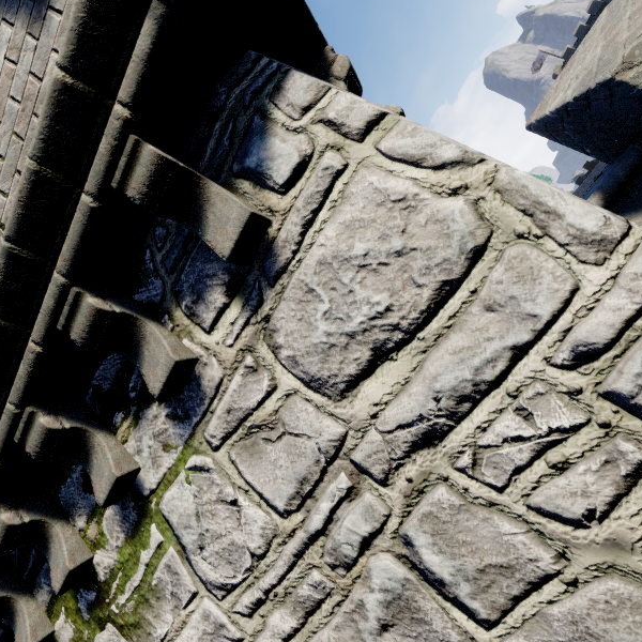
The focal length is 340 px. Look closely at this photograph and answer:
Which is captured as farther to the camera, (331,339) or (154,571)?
(154,571)

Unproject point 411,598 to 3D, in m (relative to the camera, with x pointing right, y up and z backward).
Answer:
(0.46, -1.40, -1.72)

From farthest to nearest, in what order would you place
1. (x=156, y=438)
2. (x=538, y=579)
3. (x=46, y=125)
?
(x=156, y=438)
(x=46, y=125)
(x=538, y=579)

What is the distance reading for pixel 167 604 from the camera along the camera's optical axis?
2.41 meters

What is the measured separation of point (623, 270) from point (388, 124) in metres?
1.26

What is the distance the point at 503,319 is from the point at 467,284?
0.73 feet

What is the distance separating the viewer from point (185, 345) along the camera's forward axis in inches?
89.6

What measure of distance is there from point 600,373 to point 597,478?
434 millimetres

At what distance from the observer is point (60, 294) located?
2173 millimetres

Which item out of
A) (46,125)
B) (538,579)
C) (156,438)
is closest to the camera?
(538,579)

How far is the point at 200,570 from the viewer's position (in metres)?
2.28

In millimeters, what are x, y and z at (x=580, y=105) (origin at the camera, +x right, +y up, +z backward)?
(2342, 1949, -3119)

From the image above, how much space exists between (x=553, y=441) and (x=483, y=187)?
3.83ft

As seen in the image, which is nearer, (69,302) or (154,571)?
(69,302)

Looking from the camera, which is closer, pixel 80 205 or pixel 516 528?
pixel 516 528

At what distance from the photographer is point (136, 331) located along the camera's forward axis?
2.28 meters

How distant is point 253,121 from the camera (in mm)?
2016

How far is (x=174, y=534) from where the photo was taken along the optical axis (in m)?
2.36

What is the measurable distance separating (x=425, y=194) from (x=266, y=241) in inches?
35.4

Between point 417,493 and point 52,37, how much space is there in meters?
3.22

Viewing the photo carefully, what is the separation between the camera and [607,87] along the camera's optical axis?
2768 mm

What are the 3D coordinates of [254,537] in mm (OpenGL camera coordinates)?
(-414, -1335, -2095)

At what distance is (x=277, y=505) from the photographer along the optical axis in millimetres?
2020
